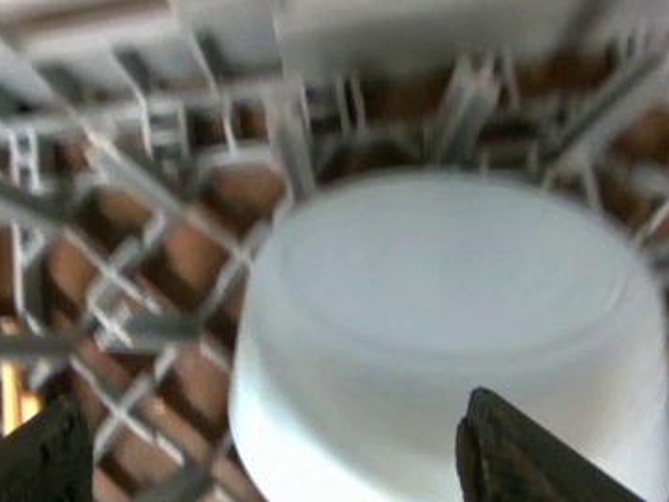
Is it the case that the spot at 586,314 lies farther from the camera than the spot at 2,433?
no

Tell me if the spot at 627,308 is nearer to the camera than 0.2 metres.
yes

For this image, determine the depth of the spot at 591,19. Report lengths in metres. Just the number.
0.234

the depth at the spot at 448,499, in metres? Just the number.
0.135

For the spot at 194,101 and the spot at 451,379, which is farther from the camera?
spot at 194,101

